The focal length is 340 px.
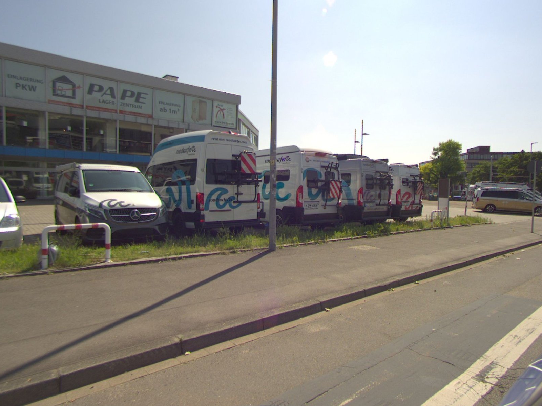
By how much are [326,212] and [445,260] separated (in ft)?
12.4

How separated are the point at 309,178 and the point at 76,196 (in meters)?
7.34

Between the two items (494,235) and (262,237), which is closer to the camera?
(262,237)

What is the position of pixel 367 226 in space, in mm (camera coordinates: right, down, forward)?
(3168, 750, 11122)

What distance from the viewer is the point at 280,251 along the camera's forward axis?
295 inches

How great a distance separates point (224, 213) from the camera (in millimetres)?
8703

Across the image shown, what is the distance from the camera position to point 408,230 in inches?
470

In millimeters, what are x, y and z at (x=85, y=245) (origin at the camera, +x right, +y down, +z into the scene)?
(-3642, 809, 6586)

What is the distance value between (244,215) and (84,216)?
3.81 m

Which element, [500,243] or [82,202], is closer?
[82,202]

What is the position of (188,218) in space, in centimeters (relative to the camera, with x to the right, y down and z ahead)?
(-213, 38, 871)

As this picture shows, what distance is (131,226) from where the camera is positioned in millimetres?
7128

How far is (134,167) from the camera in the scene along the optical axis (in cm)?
900

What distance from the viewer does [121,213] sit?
709 centimetres

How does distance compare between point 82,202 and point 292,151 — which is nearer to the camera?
point 82,202

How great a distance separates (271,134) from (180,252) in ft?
10.5

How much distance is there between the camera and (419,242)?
9.68 metres

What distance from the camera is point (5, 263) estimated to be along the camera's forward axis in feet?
16.8

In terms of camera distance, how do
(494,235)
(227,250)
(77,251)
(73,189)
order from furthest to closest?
(494,235) → (73,189) → (227,250) → (77,251)

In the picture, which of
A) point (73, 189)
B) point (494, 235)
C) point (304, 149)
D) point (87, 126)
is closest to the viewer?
point (73, 189)

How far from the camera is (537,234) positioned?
13.2m

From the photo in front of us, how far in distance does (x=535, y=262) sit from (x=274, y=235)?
631 cm

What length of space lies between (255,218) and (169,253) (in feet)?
10.5
